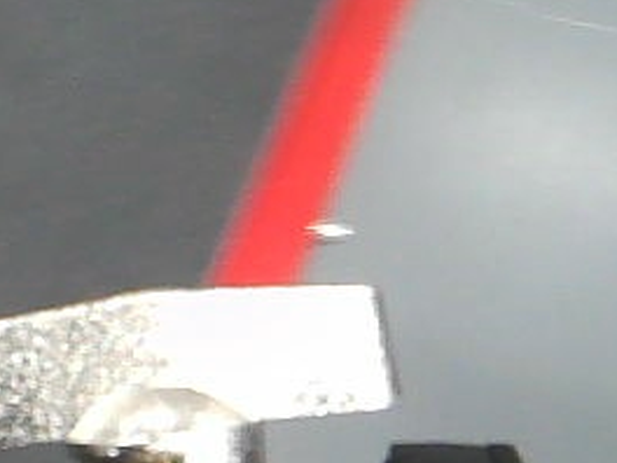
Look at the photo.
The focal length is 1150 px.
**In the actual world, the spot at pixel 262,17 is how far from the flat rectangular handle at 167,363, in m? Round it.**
approximately 0.44 m

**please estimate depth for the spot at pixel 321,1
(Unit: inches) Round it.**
approximately 24 in

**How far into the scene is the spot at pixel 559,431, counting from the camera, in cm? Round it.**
approximately 125 cm

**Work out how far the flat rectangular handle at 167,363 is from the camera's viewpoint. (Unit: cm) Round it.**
approximately 14 cm

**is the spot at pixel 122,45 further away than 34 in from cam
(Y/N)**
N

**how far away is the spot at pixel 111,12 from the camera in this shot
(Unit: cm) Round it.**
approximately 52 cm

